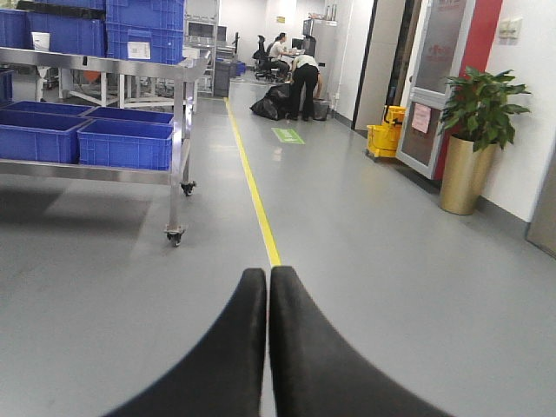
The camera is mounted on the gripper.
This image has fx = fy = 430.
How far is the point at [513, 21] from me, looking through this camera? Approximately 298 centimetres.
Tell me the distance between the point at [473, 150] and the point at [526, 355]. My estimate is 159 centimetres.
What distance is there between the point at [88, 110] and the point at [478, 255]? Best guess: 235 centimetres.
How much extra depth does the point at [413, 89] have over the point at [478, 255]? The point at [413, 89] sits 132 centimetres further back.
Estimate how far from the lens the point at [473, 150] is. Around 293 centimetres.
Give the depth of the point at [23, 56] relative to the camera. The camera is 177 centimetres from the point at [23, 56].
